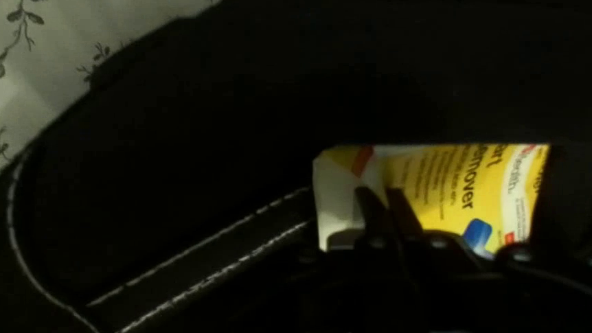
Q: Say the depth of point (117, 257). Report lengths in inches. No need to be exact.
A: 6 inches
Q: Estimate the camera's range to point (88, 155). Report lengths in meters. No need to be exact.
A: 0.15 meters
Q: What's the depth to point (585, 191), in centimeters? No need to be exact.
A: 23 centimeters
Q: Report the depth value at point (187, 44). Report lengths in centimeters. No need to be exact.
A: 16 centimeters
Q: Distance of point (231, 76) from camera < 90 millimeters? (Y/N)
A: N
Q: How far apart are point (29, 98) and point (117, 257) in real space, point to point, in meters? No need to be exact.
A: 0.11 meters
